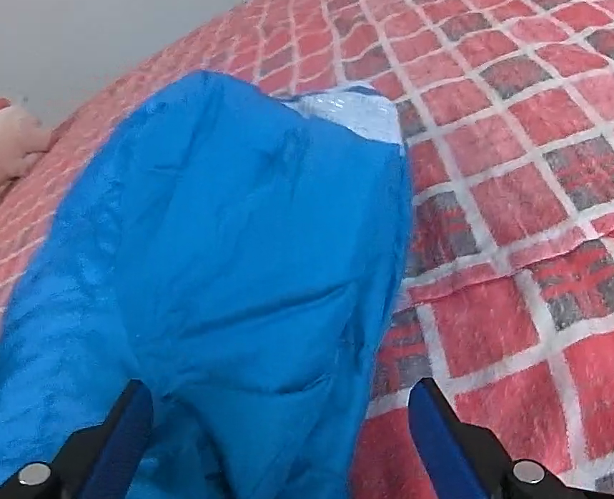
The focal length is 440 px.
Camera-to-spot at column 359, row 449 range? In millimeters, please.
162 mm

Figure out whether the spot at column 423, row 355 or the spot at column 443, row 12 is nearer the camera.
The spot at column 423, row 355

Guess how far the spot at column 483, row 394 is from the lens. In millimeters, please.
153 mm

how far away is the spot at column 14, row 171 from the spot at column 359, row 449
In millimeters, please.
892 mm

